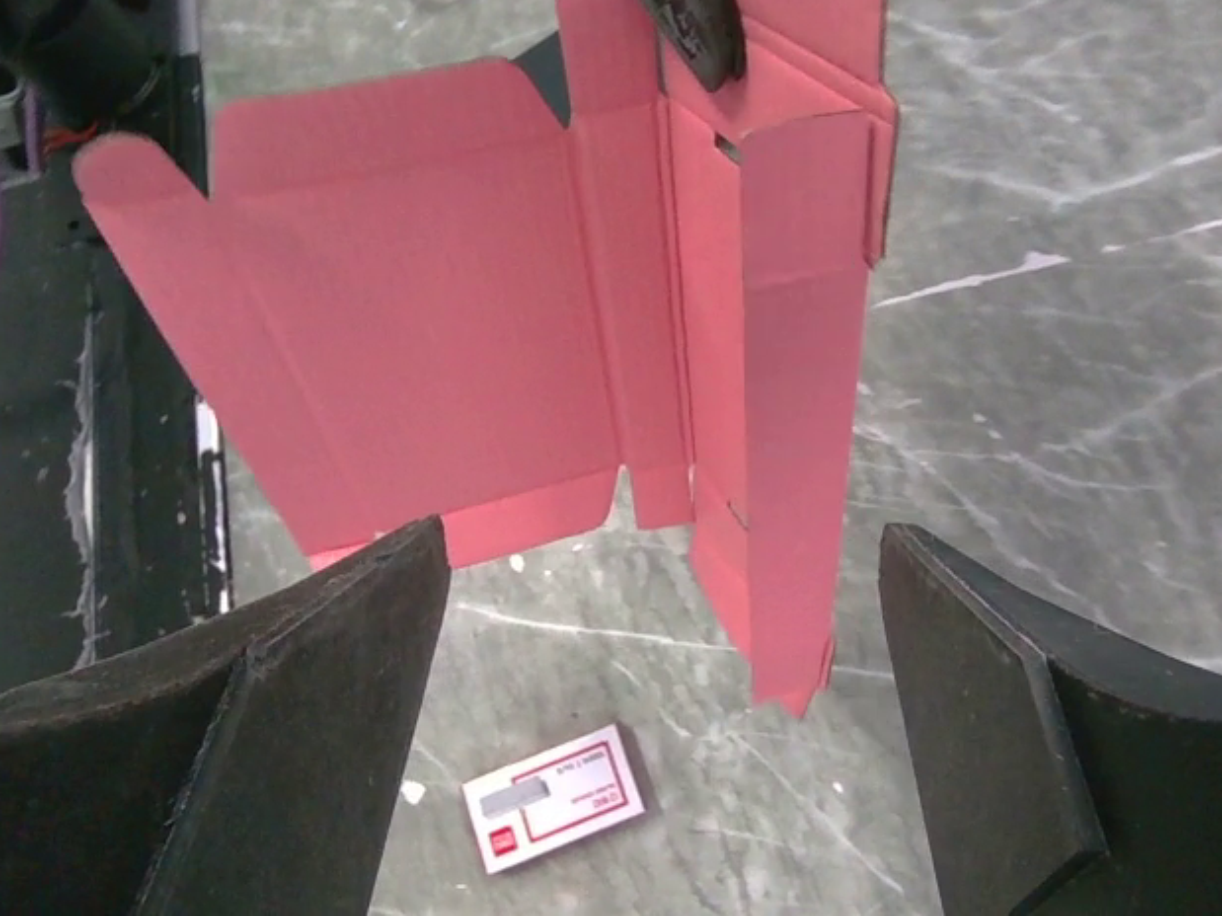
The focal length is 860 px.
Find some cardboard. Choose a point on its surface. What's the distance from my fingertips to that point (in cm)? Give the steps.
Where the fingertips would meet: at (663, 546), depth: about 14.9 cm
Cardboard: at (492, 305), depth: about 22.2 cm
Ahead = object depth - fingertip depth = 22.2 - 14.9 = 7.3 cm
Right of the fingertips: about -4.7 cm
Down from the fingertips: about -5.3 cm
Total distance = sqrt(ahead^2 + right^2 + down^2) = sqrt(7.3^2 + (-4.7)^2 + (-5.3)^2) = 10.2 cm
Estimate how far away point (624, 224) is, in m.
0.213
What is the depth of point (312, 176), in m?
0.183
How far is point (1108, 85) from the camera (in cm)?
46.2
